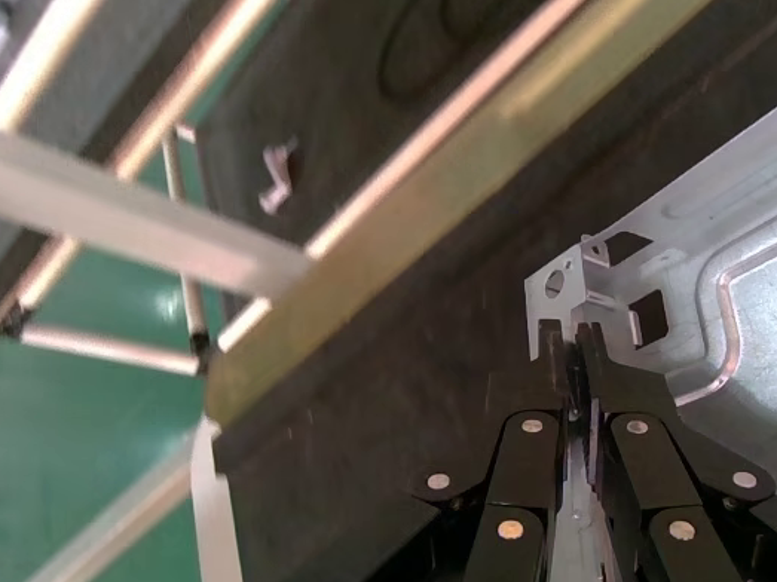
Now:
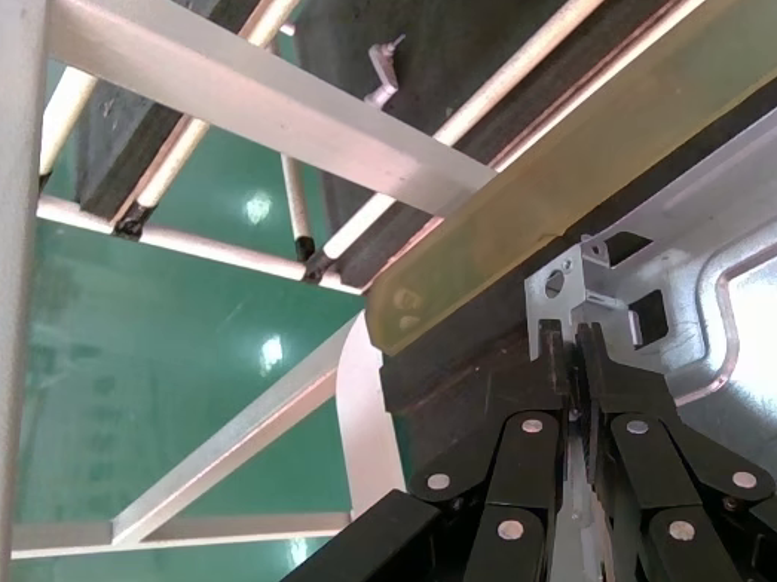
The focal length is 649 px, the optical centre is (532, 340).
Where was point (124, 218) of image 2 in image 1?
[5, 320]
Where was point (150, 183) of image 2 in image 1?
[34, 282]
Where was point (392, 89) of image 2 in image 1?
[285, 188]
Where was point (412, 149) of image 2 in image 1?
[256, 251]
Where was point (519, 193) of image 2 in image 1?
[327, 288]
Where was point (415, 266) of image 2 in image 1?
[249, 351]
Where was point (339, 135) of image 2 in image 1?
[185, 243]
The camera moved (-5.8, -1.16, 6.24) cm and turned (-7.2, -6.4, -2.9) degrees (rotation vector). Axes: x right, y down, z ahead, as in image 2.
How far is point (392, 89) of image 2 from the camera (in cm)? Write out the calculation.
In image 1: (285, 188)
Lens distortion: small
Corrected for the turn = (285, 188) rotated by (7.2, 6.4, 2.9) degrees = (367, 95)
Parallax in x = 367 - 392 = -25 px
Pixels from centre = 367 - 532 = -165 px
Depth = (focal length * move right - pixels from centre * move ahead) / parallax = (649 * (-5.8) - (-165) * 6.24) / (-25) = (-3764.2 - (-1029.6)) / (-25) = -2734.6 / (-25) = 109.4 cm
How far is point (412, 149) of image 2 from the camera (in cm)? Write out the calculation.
In image 1: (256, 251)
Lens distortion: small
Corrected for the turn = (256, 251) rotated by (7.2, 6.4, 2.9) degrees = (339, 159)
Parallax in x = 339 - 412 = -73 px
Pixels from centre = 339 - 532 = -193 px
Depth = (focal length * move right - pixels from centre * move ahead) / parallax = (649 * (-5.8) - (-193) * 6.24) / (-73) = (-3764.2 - (-1204.32)) / (-73) = -2559.88 / (-73) = 35.1 cm
